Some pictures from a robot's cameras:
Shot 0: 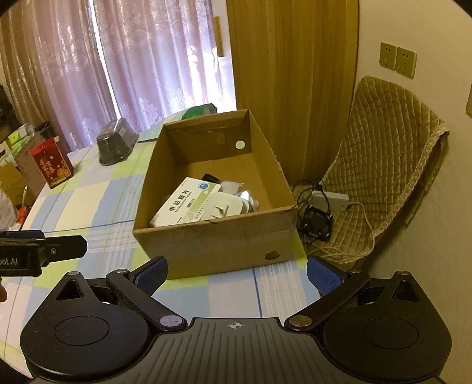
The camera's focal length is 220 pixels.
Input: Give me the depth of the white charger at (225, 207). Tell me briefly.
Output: Depth: 302 millimetres.
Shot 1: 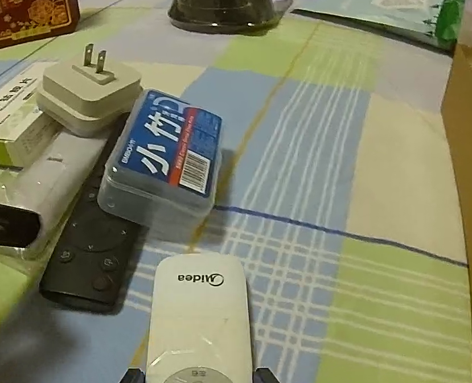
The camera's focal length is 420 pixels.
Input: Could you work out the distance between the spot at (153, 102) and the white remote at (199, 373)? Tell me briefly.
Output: 158 millimetres or so.
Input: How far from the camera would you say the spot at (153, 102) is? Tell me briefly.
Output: The depth is 239 millimetres.
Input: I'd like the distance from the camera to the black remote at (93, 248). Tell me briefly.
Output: Its depth is about 198 millimetres.
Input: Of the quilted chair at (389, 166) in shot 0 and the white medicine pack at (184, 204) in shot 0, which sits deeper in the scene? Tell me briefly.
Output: It would be the quilted chair.
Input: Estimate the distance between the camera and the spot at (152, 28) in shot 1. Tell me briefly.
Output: 464 millimetres, roughly.
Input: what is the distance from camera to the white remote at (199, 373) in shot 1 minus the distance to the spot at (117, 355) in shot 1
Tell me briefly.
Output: Estimated -32 millimetres.
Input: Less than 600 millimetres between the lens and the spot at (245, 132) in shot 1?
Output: Yes.
